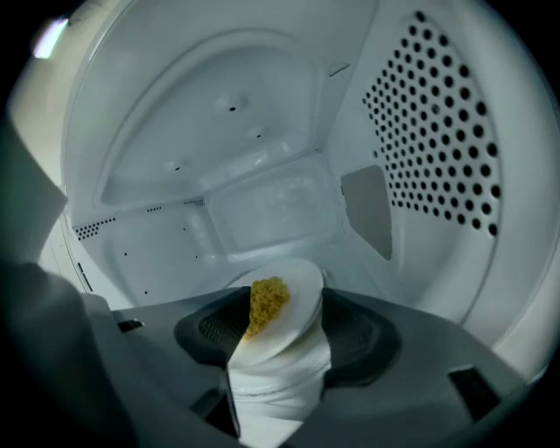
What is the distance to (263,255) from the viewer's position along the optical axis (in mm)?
321

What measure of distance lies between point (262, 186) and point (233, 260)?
0.677 feet

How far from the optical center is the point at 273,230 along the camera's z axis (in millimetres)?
302

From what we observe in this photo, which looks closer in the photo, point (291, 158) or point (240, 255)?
point (291, 158)

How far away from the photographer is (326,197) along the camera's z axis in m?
0.25

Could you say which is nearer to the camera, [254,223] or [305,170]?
[305,170]

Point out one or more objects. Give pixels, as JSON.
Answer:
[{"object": "white plate", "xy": [303, 288]}]

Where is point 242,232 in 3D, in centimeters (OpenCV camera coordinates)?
(-9.5, 2.0, 30.9)

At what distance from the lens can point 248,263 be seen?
0.31 meters

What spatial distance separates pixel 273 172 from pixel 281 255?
0.19m

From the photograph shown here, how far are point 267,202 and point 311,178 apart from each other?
4.12 inches

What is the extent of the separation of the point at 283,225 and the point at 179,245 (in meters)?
0.23

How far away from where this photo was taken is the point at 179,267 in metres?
0.22

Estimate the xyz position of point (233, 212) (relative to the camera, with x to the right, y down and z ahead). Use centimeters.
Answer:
(-11.3, -2.7, 29.1)

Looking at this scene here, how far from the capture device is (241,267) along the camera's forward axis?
303 mm

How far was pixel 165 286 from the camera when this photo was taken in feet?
0.56

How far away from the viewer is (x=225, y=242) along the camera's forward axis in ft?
1.06
